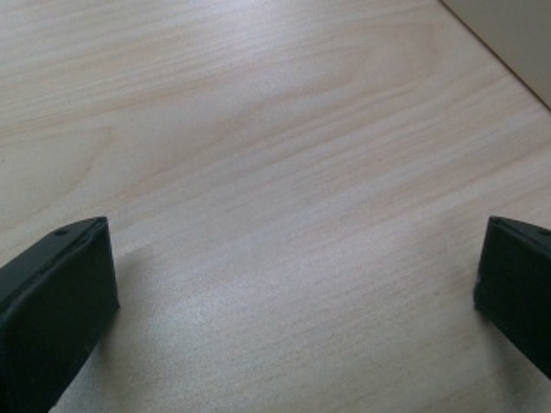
The spot at pixel (286, 324) sits 3.7in from the camera.
Between the spot at pixel (400, 346) and the spot at pixel (457, 55), the greater distance from the camera belongs to the spot at pixel (457, 55).
Seen from the camera, the spot at pixel (116, 367) lies at a depth of 3.5in.
The distance from the spot at pixel (281, 67) to the spot at pixel (400, 346) is 3.9in.
The camera sees the spot at pixel (284, 64) at a depth of 5.3in.
